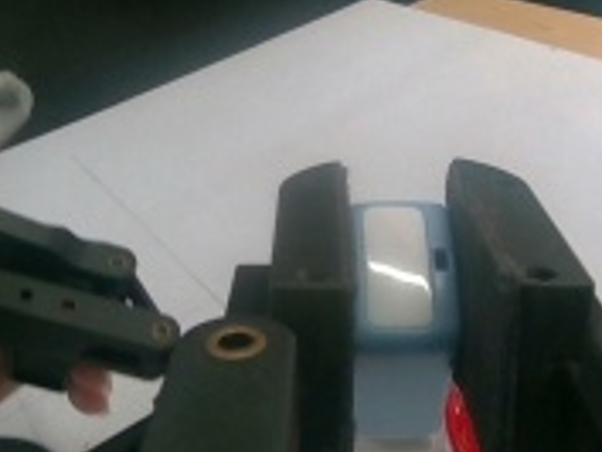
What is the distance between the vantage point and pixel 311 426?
0.075 metres

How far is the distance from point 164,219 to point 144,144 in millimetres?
96

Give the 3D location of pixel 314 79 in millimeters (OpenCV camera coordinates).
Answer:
(10, -104, 519)

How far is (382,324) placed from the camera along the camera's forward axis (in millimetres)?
79

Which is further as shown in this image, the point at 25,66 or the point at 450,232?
the point at 25,66

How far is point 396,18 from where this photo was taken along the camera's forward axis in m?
0.586

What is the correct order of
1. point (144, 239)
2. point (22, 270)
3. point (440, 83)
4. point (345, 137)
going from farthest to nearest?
point (440, 83) → point (345, 137) → point (144, 239) → point (22, 270)

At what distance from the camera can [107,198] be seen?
1.438ft

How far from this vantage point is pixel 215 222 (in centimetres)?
39.7

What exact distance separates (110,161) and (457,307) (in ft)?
1.389

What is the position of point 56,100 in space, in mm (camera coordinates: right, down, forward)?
(-411, -213, 1252)

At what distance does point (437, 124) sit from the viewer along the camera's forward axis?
0.438 meters

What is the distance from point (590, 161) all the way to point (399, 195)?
101 mm

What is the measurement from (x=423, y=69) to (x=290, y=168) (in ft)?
0.451

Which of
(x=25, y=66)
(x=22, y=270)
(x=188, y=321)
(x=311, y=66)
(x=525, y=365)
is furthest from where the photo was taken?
(x=25, y=66)

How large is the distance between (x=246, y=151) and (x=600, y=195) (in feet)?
0.682

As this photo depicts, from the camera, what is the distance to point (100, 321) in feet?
0.601

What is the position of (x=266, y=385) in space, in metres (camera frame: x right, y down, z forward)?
(-0.003, 0.013, 0.061)

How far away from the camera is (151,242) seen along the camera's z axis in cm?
39.3

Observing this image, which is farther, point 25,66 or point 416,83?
point 25,66

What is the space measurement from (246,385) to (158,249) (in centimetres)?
33.3

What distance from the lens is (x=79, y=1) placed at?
120.9 cm

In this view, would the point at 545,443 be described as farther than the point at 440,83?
No
